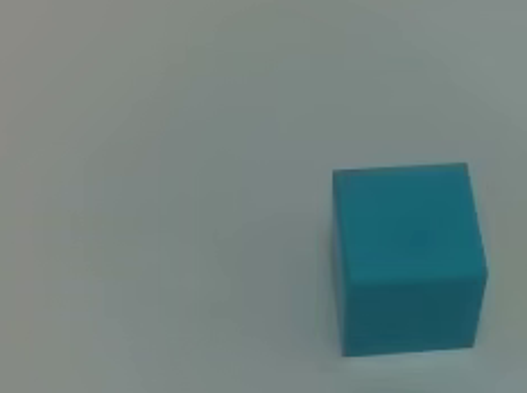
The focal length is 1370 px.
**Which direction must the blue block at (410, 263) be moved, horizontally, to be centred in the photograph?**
Left

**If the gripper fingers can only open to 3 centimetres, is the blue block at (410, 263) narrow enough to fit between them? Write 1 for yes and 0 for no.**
0

